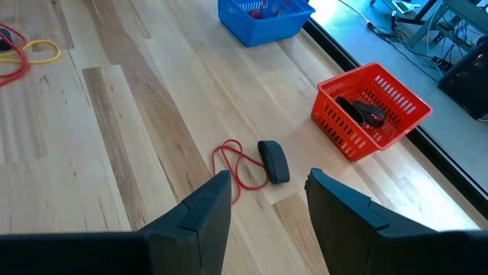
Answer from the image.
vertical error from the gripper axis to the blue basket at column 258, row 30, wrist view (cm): up: 7.7
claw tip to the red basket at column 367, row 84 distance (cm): 36.3
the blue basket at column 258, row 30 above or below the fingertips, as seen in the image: above
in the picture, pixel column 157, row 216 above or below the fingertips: below
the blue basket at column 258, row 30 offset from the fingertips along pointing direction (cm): 33.0
